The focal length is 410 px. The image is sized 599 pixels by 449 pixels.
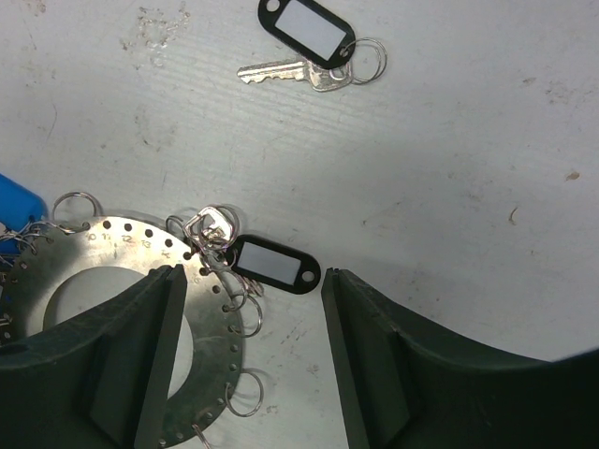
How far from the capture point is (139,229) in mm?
204

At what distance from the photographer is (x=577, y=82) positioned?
0.595 ft

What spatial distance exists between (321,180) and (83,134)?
12.6cm

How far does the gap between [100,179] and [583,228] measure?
0.765 feet

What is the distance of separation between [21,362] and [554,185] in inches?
8.15

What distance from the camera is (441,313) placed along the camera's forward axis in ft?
0.669

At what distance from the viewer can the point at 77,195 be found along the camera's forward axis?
20.8 cm

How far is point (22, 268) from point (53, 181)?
0.052m

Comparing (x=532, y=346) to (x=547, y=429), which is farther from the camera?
(x=532, y=346)

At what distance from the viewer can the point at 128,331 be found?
0.283ft

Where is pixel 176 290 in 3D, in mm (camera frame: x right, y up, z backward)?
(-42, -23, -136)

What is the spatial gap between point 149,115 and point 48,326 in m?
0.136

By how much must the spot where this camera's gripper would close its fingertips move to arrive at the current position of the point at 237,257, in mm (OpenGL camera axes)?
(-14, 1, -56)

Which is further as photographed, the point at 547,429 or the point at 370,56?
the point at 370,56

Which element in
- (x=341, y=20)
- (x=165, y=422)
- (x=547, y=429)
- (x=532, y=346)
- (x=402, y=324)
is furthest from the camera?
(x=165, y=422)

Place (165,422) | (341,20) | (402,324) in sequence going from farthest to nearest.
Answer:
(165,422)
(341,20)
(402,324)

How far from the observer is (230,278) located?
20.9 cm

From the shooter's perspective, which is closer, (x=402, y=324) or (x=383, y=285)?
(x=402, y=324)

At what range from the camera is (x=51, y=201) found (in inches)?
8.27

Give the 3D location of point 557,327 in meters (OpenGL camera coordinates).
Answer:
(0.120, -0.048, -0.201)

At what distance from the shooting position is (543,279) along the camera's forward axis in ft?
0.647

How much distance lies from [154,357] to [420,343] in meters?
0.070

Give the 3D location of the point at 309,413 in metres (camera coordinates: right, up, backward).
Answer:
(0.005, -0.102, -0.220)

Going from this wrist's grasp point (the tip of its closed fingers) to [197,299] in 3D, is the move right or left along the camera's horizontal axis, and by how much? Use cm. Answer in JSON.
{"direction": "left", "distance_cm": 3.7}

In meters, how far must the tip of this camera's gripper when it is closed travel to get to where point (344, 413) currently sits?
0.056

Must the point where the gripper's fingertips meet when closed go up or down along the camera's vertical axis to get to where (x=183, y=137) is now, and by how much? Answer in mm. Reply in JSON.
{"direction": "up", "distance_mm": 62}

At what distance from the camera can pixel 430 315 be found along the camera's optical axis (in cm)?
20.5
